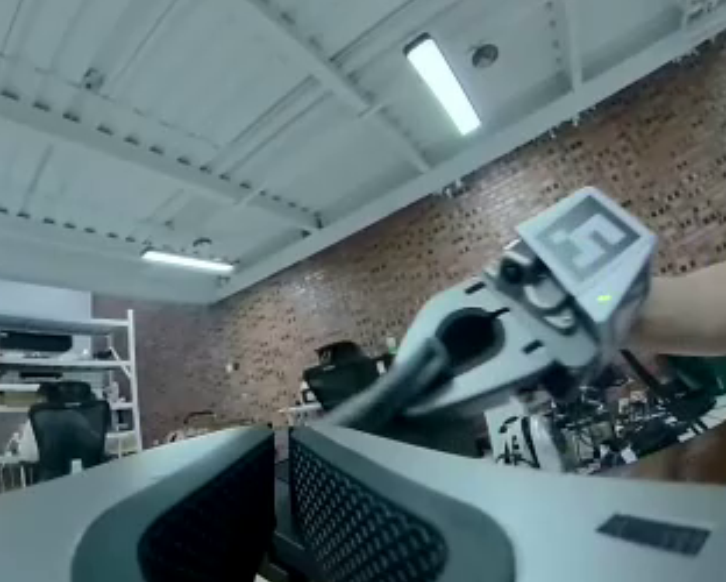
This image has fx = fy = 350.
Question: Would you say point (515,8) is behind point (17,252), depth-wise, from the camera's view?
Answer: no

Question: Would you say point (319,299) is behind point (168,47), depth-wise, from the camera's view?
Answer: yes

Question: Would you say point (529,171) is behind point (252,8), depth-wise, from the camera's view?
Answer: yes

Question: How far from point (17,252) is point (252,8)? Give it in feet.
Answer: 12.5 feet

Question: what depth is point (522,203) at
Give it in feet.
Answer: 11.2 feet

